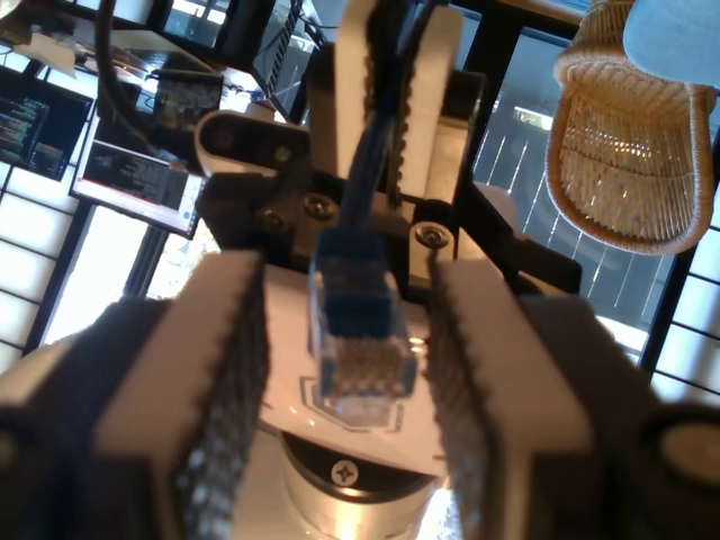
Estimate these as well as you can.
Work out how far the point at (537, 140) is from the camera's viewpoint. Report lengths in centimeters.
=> around 256.7 centimeters
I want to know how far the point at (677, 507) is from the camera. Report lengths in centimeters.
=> around 6.3 centimeters
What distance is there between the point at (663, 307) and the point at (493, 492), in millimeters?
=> around 2332 millimeters
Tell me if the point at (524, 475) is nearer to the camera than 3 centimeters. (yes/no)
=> no
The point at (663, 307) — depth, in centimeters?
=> around 219.5 centimeters
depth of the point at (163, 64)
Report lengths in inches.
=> around 70.2 inches
